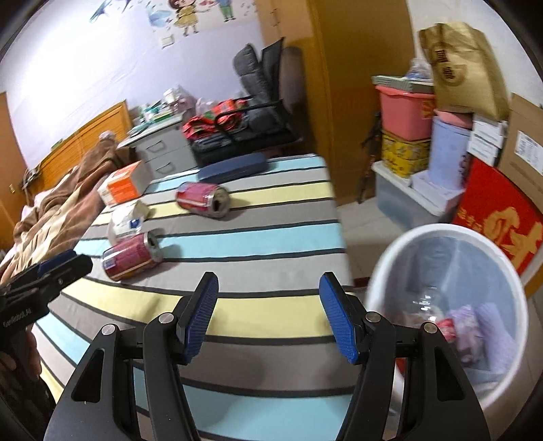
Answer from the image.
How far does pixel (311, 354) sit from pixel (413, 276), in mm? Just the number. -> 202
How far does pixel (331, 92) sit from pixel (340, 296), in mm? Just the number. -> 800
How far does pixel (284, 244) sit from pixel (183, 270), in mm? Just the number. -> 133
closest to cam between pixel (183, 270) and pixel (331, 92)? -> pixel (183, 270)
